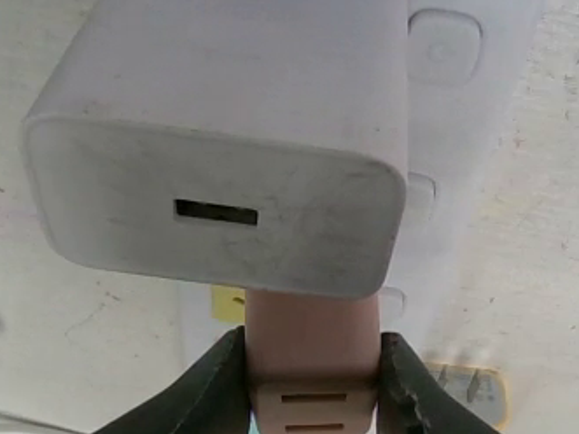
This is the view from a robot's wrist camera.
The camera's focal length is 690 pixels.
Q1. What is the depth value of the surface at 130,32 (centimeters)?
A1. 10.8 centimeters

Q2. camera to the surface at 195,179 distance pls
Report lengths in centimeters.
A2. 9.8 centimeters

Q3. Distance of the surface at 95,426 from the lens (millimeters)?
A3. 330 millimeters

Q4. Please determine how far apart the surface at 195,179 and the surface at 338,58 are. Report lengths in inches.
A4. 1.2 inches

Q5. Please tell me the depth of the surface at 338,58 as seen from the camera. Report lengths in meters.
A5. 0.108 meters

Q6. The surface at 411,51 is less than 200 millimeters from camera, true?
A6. yes

